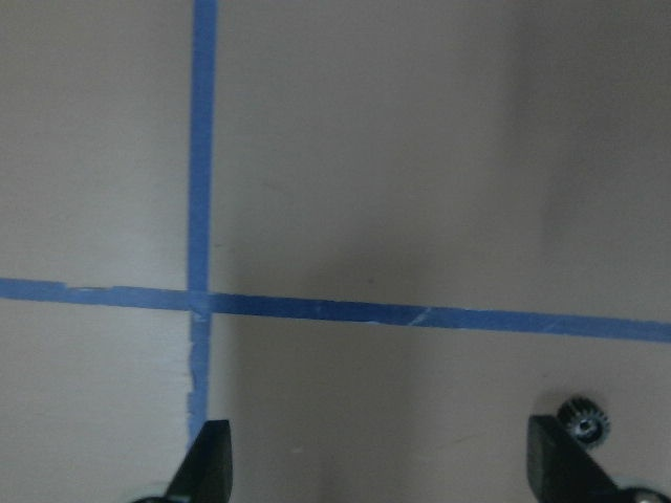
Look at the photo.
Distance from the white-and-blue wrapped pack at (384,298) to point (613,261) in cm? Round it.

not in frame

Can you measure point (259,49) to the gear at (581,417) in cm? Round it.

21

